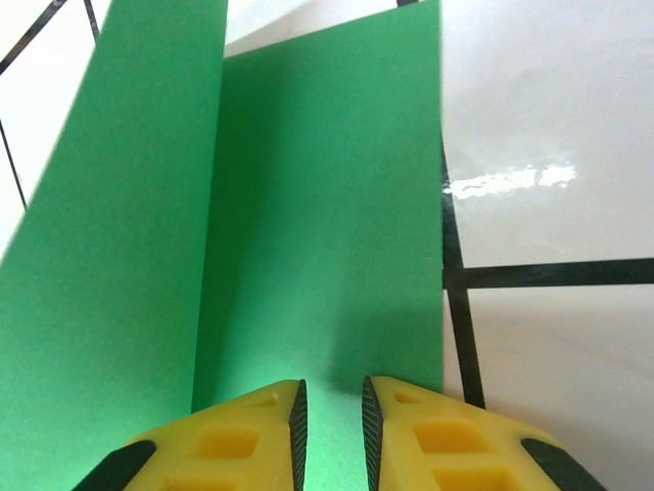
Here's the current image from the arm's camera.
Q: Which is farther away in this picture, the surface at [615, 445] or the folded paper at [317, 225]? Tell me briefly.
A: The folded paper at [317, 225] is further away.
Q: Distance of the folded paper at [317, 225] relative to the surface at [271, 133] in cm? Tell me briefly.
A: Looks like 2.4 cm.
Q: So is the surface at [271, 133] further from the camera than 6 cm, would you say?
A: Yes
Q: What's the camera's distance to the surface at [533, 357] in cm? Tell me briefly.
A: Around 7.2 cm.
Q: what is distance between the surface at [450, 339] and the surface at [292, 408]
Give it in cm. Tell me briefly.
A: I'd say 3.4 cm.
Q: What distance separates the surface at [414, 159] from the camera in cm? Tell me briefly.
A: I'd estimate 7.5 cm.
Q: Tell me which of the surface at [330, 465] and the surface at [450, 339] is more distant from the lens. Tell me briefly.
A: That would be the surface at [330, 465].
